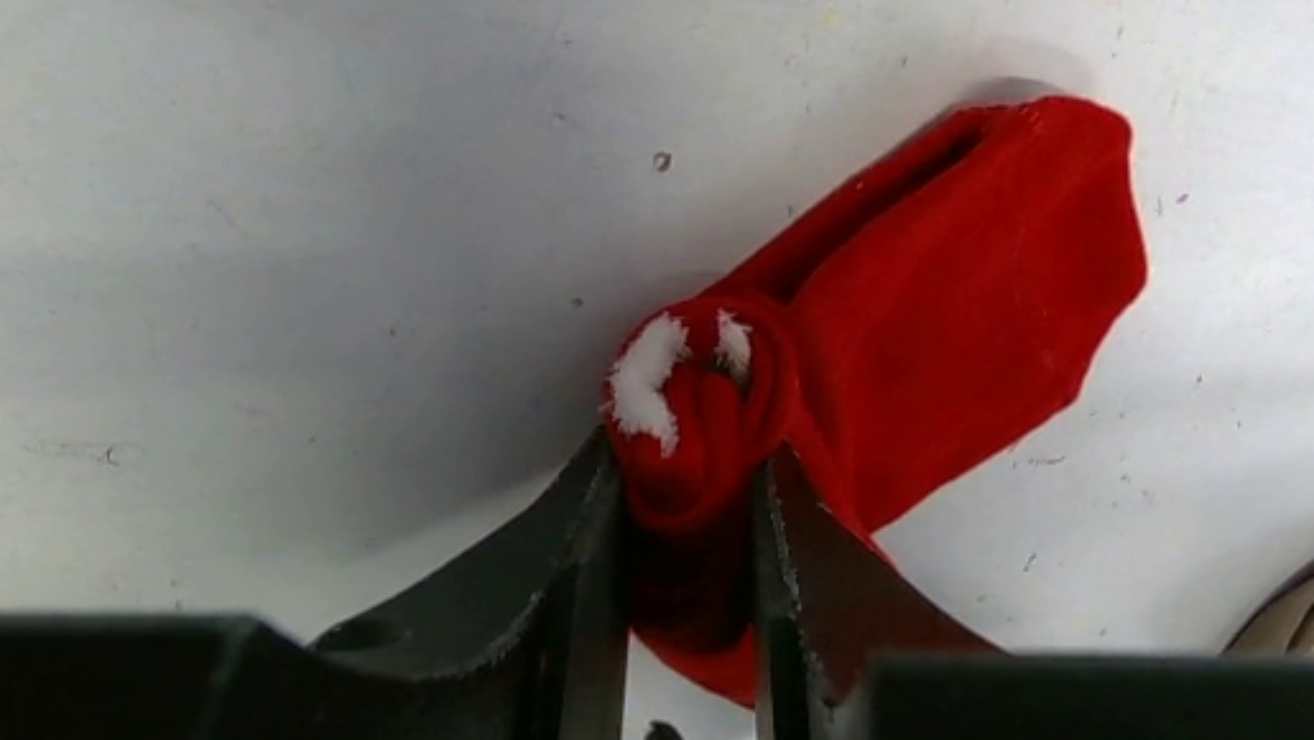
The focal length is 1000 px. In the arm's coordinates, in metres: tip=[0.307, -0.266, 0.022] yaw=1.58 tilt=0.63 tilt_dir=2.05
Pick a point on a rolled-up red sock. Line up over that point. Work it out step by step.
Rolled-up red sock: pixel (927, 315)
Spot straight below the gripper: (658, 405)
Gap right in the picture ≈ 0.044 m
Gap up in the picture ≈ 0.008 m
Picture right, in the arm's axes = (cos(yaw), sin(yaw)) = (cos(1.58), sin(1.58)) = (-0.009, 1.000)
Picture up, in the arm's axes = (-sin(yaw), cos(yaw)) = (-1.000, -0.009)
Move = gap right × picture right + gap up × picture up = 0.044 × (-0.009, 1.000) + 0.008 × (-1.000, -0.009) = (-0.008, 0.044) m
New position = tip + move = (0.307, -0.266) + (-0.008, 0.044) = (0.299, -0.222) m
Length of the move = √((-0.008)² + 0.044²) = 0.045 m
Lined up already (within 0.02 m)? 0.045 ≥ 0.02, so no
